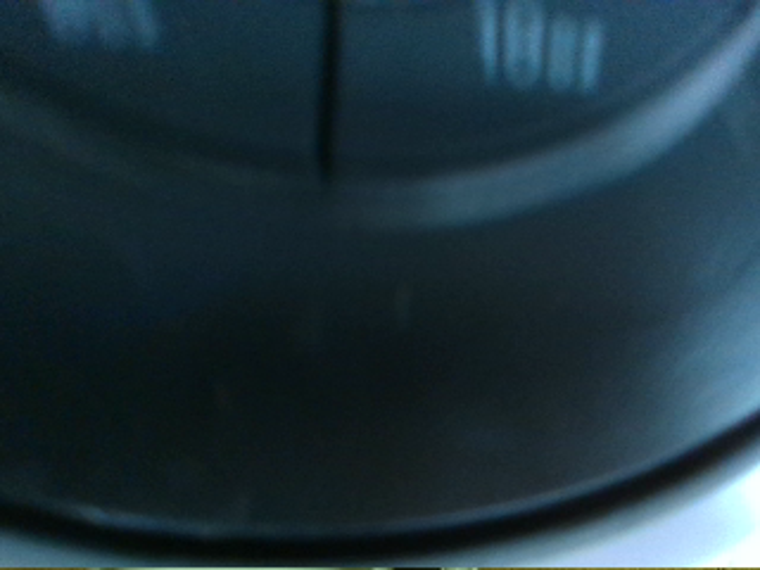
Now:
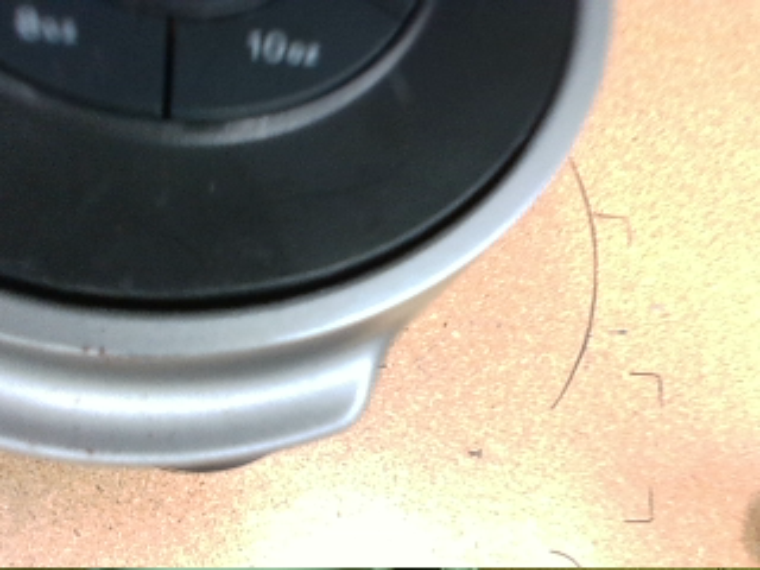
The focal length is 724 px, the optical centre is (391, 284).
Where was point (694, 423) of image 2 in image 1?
out of view
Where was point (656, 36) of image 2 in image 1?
out of view
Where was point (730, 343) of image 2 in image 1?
out of view
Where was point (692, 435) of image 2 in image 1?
out of view
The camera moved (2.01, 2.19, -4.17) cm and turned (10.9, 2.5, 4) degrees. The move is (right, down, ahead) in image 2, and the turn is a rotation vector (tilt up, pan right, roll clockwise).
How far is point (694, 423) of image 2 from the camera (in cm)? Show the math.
Same point in image 1: out of view, so can't triangulate
Estimated depth ≈ 42.9 cm
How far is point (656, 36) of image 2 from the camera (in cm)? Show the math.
Same point in image 1: out of view, so can't triangulate
Estimated depth ≈ 50.1 cm
